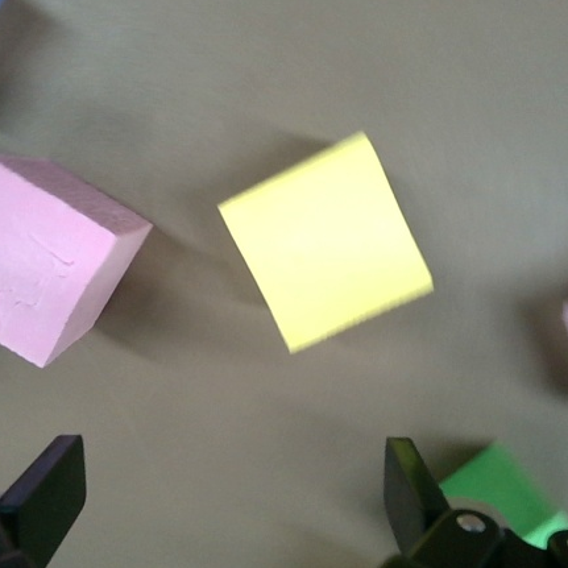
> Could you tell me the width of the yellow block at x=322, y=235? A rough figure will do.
6 cm.
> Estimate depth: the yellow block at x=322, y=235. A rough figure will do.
19 cm.
